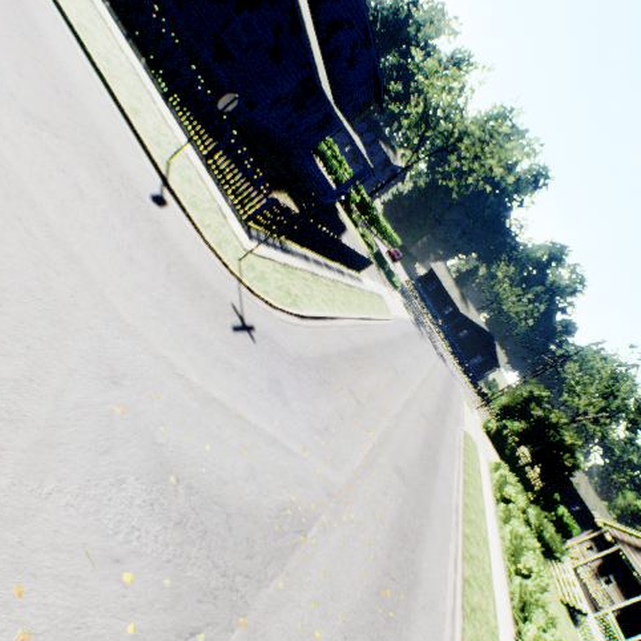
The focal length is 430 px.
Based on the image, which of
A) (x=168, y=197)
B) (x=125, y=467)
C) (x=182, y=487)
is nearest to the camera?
(x=125, y=467)

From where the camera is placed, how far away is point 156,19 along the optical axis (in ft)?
49.5

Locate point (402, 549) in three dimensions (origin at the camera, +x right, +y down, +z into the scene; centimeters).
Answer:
(194, 541, 944)

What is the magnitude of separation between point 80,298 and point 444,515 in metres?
12.8

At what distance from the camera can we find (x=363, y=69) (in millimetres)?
29177

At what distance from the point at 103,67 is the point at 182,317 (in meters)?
7.76

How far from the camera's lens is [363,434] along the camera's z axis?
11796 mm

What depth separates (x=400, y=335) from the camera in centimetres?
2885

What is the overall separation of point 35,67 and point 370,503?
11.1 meters

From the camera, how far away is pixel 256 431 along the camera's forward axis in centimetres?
745

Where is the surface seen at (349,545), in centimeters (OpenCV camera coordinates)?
(56, 428, 768)

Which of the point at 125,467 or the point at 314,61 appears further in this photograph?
the point at 314,61

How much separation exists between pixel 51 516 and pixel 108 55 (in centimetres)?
1251

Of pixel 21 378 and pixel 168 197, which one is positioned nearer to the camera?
pixel 21 378

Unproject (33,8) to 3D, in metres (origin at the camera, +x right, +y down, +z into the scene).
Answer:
(-6.18, -6.73, 10.48)

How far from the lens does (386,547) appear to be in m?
8.87

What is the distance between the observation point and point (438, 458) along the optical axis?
692 inches

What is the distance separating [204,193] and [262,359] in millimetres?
5512

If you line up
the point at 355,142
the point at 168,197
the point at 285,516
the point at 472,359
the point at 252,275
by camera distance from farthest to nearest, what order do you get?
1. the point at 472,359
2. the point at 355,142
3. the point at 252,275
4. the point at 168,197
5. the point at 285,516

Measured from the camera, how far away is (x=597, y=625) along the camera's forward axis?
67.8 feet

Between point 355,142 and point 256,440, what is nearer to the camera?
point 256,440

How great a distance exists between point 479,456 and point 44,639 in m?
27.6

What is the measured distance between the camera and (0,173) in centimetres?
626
